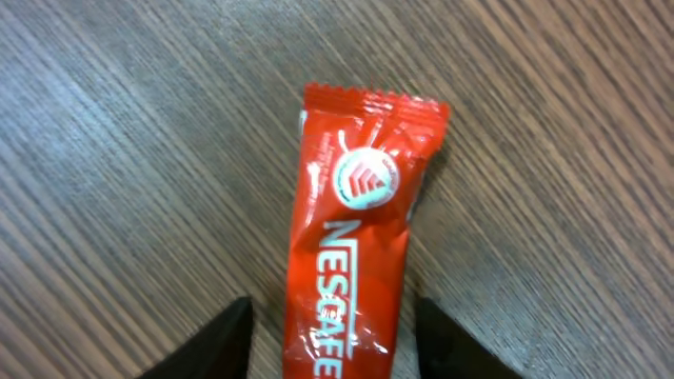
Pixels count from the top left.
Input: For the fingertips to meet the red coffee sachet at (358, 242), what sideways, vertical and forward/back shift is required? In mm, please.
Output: right by 6 mm, up by 29 mm, back by 9 mm
